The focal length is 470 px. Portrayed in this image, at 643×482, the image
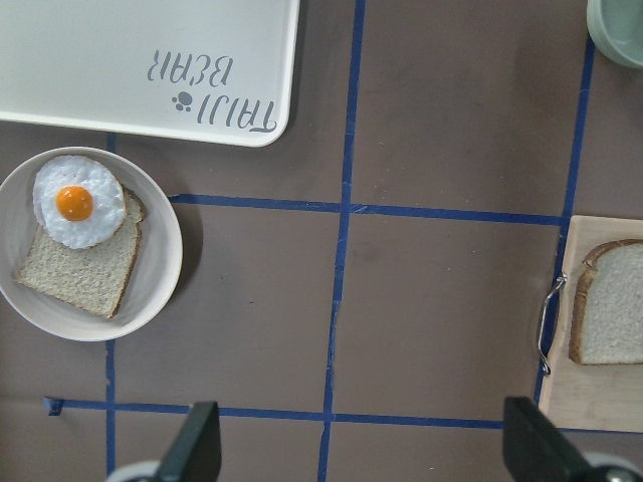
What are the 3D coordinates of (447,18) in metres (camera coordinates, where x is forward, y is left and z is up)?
(0.464, -0.123, 0.222)

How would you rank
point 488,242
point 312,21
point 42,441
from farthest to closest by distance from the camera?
point 42,441 > point 488,242 > point 312,21

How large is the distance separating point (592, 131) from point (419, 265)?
8.89 inches

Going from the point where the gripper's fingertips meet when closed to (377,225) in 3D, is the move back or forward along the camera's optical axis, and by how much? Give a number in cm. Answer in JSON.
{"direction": "forward", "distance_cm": 33.7}

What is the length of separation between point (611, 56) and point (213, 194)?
0.420 metres

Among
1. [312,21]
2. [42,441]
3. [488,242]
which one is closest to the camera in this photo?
[312,21]

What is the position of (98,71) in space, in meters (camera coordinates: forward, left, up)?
(0.468, 0.226, 0.170)

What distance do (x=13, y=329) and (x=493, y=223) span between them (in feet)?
1.758

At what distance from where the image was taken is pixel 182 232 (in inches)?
19.51

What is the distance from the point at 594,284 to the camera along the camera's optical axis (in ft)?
1.578

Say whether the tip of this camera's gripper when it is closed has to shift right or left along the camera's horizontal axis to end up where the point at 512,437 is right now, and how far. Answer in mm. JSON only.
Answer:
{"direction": "right", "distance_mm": 44}

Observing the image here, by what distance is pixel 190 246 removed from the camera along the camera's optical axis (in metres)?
0.498

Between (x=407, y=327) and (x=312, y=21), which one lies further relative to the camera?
(x=407, y=327)

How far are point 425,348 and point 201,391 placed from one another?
25.5 centimetres

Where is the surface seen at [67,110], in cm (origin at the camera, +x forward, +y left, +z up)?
(47.4, 26.0, 13.2)

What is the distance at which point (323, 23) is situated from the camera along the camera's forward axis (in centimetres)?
46.4

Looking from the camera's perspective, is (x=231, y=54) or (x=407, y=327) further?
(x=407, y=327)

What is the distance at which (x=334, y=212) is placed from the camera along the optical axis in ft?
1.621

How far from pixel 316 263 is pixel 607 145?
1.077 feet

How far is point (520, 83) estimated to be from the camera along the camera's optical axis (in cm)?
47.5

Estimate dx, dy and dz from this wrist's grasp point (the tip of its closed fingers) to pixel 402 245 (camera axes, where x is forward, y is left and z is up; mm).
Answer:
(340, -73, 53)

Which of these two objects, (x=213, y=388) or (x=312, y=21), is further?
(x=213, y=388)

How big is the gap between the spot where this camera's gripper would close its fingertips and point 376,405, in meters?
0.393

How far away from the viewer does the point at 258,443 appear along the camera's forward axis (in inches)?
21.07

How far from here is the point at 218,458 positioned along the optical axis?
0.145 meters

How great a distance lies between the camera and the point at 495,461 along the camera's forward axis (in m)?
0.542

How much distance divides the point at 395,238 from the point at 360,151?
0.327ft
